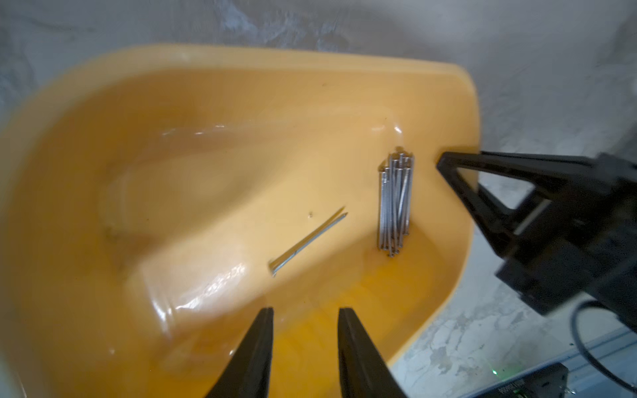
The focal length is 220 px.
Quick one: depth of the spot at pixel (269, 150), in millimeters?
163 mm.
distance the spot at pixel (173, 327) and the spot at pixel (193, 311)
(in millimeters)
16 mm.
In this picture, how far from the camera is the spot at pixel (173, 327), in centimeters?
16.1 cm.
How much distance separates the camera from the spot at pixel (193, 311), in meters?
0.166 m.
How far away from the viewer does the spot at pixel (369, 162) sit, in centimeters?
20.0 cm.
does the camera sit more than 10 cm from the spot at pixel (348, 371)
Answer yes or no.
No.
